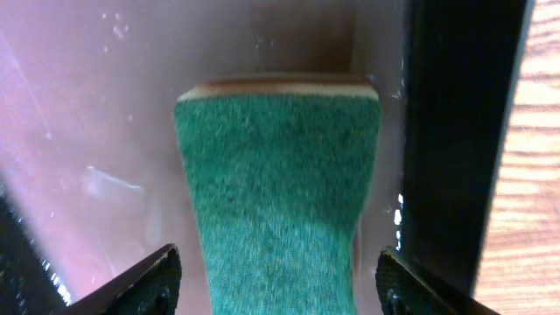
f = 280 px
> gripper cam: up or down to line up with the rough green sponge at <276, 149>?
up
